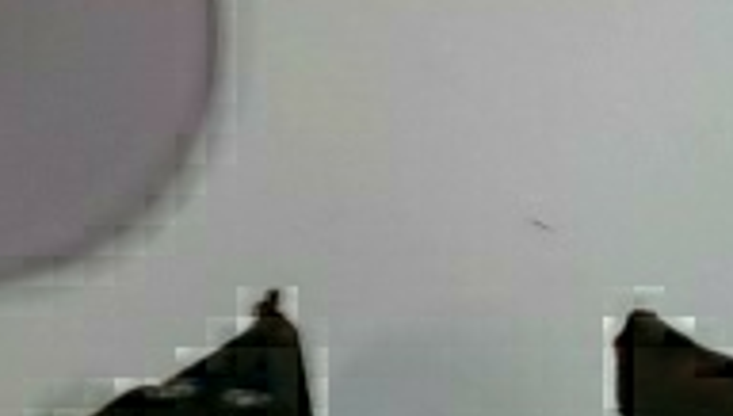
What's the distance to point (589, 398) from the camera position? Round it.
approx. 59 centimetres

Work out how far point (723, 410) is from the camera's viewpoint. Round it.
approx. 16 centimetres

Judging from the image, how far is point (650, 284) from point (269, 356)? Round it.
approx. 47 centimetres

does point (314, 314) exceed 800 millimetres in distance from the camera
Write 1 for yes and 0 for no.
0

